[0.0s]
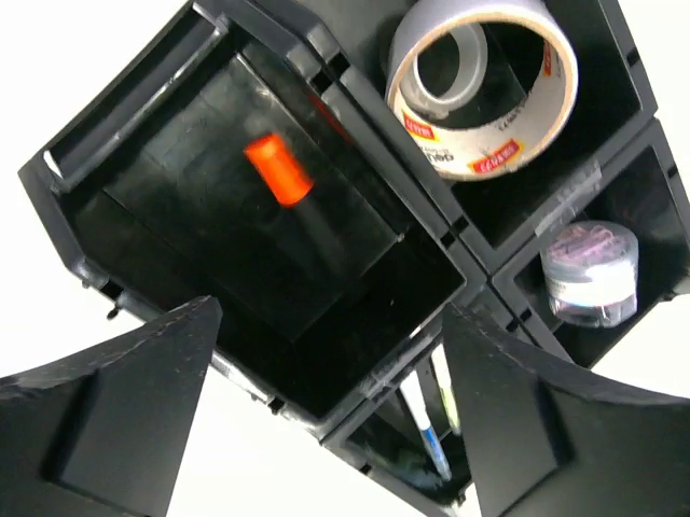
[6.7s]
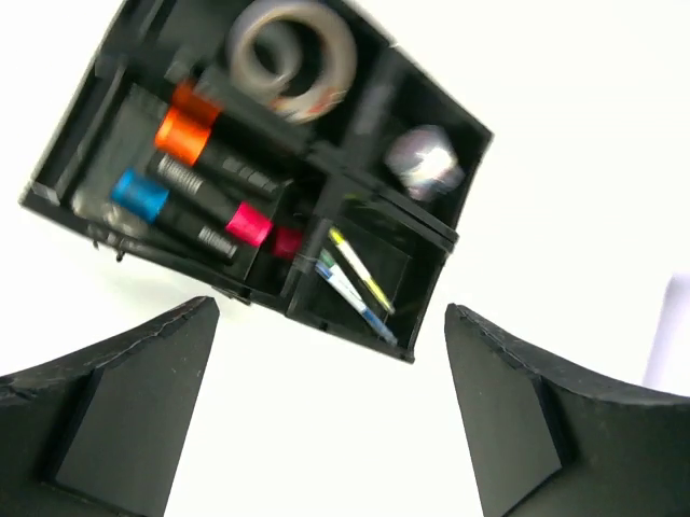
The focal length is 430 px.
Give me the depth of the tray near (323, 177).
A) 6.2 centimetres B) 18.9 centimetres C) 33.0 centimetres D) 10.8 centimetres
C) 33.0 centimetres
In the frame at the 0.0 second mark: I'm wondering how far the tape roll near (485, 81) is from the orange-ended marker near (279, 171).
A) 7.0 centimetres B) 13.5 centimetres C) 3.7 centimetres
B) 13.5 centimetres
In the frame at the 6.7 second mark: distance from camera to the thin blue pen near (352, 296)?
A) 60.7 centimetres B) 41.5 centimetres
B) 41.5 centimetres
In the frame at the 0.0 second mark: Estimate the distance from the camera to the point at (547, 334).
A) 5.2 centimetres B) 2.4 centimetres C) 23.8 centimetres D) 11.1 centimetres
C) 23.8 centimetres
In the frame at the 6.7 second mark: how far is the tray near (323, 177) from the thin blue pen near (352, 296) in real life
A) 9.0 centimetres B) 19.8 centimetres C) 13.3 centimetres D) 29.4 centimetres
C) 13.3 centimetres
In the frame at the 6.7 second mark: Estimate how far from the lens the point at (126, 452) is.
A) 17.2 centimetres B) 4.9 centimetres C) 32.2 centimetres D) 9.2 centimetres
D) 9.2 centimetres
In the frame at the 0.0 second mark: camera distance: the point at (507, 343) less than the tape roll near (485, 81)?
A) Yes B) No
A) Yes
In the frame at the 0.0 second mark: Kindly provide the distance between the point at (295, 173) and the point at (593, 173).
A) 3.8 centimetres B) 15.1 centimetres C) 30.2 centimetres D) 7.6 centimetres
B) 15.1 centimetres
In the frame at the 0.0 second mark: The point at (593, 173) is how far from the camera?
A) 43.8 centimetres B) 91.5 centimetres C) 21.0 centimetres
C) 21.0 centimetres
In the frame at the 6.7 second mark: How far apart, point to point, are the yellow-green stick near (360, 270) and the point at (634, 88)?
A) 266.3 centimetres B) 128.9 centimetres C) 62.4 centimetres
C) 62.4 centimetres
